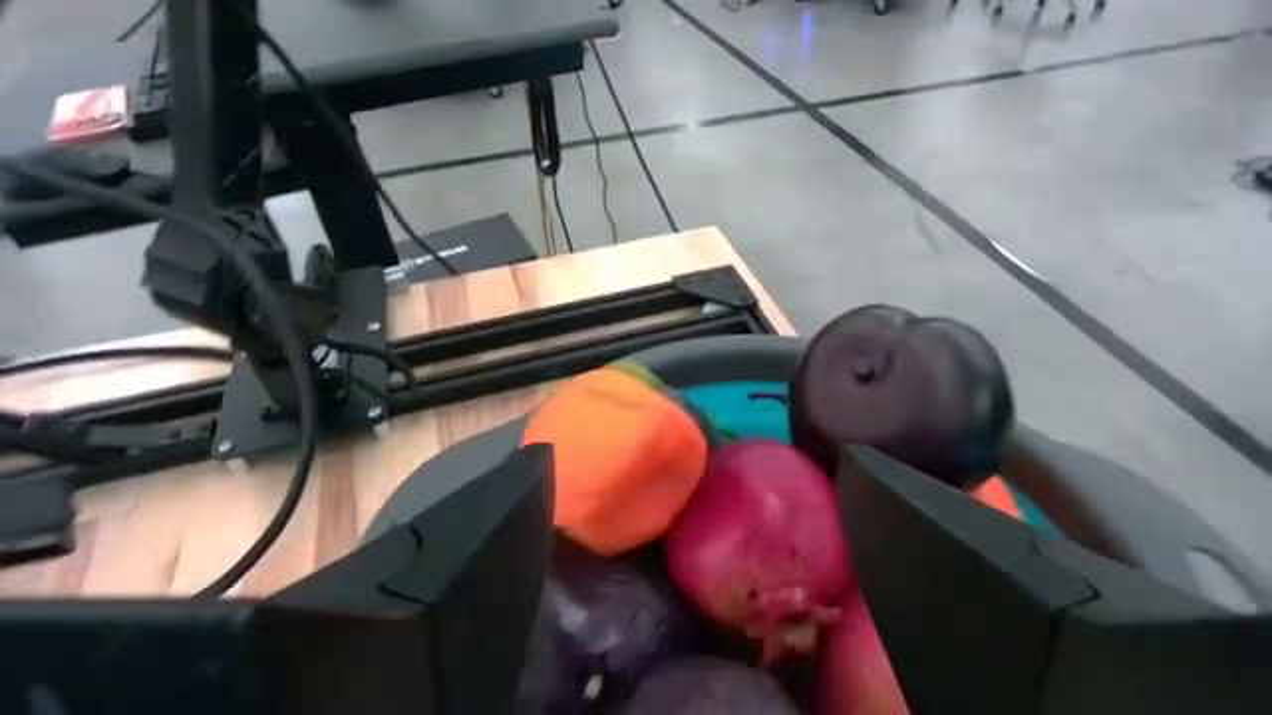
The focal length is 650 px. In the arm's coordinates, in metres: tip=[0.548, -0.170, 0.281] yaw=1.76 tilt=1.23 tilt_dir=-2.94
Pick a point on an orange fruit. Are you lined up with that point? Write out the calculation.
Orange fruit: at (617, 477)
Spot straight below the gripper: (696, 598)
Gap right in the picture ~ -0.016 m
Gap up in the picture ~ 0.013 m
Picture right, in the arm's axes = (cos(yaw), sin(yaw)) = (cos(1.76), sin(1.76)) = (-0.188, 0.982)
Picture up, in the arm's axes = (-sin(yaw), cos(yaw)) = (-0.982, -0.188)
Move = gap right * picture right + gap up * picture up = -0.016 * (-0.188, 0.982) + 0.013 * (-0.982, -0.188) = (-0.010, -0.018) m
Goal = tip + move = (0.548, -0.170) + (-0.010, -0.018) = (0.538, -0.188) m
Length of the move = sqrt((-0.010)**2 + (-0.018)**2) = 0.021 m
Lined up (within 0.02 m)? 0.021 >= 0.02, so no
